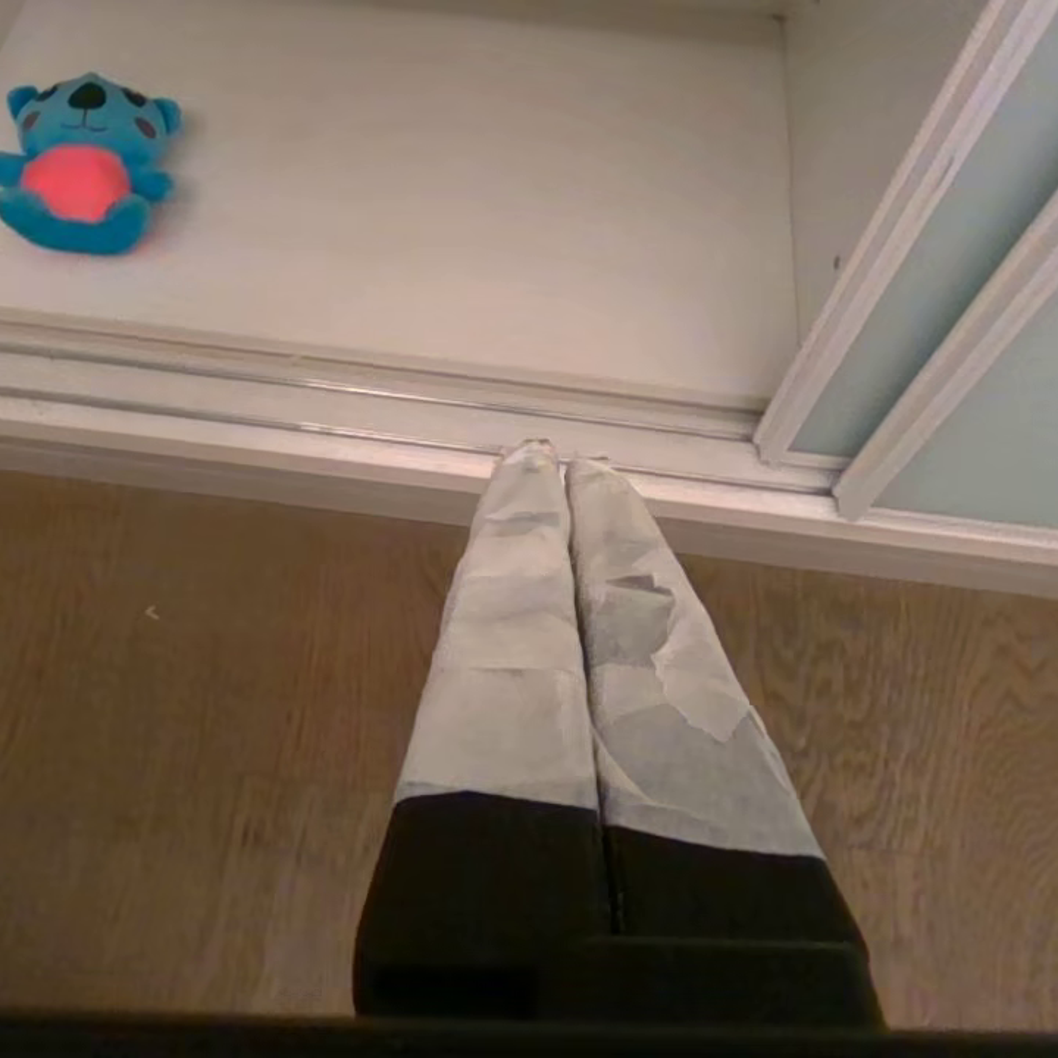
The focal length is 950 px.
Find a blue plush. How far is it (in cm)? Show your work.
Location: (84, 166)
Edges: (46, 246), (106, 79)
Size in the image = sqrt((106 - 46)**2 + (246 - 79)**2) = 177 px
Physical size ~ 14.4 cm
Distance from the camera = focal length * physical size / size in the image = 950 * 14.4 / 177 = 77.3 cm
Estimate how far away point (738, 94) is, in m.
0.883
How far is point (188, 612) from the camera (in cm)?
72.4
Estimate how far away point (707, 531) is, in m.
0.738
